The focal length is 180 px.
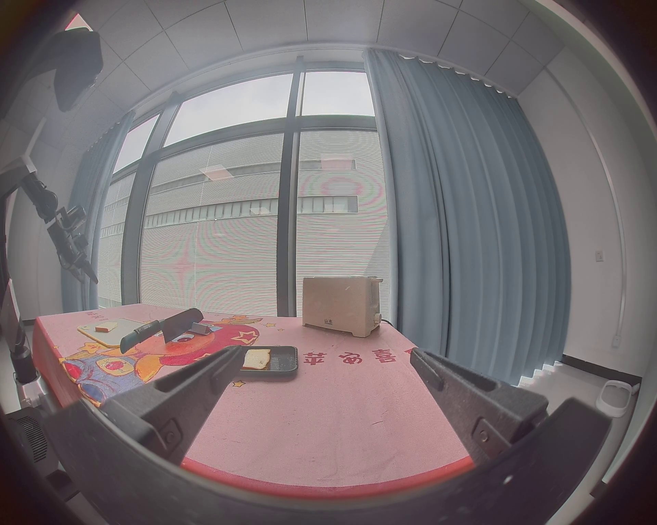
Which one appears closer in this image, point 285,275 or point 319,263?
point 285,275

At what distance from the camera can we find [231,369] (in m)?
0.083

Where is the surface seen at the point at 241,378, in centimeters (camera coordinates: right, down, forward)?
(-14.4, 18.8, 24.4)

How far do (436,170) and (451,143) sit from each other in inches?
11.52

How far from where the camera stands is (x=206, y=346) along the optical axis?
1.131 ft

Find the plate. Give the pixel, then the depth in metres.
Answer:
(286, 368), 0.281 metres

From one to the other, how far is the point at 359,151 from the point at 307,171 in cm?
36.5

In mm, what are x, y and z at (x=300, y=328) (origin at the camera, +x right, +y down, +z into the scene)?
(-89, 202, 533)

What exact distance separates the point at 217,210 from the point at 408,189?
1.192 meters

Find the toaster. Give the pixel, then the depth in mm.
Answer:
(340, 305), 489 mm

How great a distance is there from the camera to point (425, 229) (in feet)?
2.528

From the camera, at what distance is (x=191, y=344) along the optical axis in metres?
0.340

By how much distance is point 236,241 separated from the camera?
1.074 meters

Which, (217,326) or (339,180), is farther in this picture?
(339,180)

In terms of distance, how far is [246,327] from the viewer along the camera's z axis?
518 millimetres

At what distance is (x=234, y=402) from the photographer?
18.3cm

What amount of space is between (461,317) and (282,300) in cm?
97.0

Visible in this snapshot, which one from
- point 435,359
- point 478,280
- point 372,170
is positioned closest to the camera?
point 435,359

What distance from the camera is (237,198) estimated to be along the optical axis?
1089mm
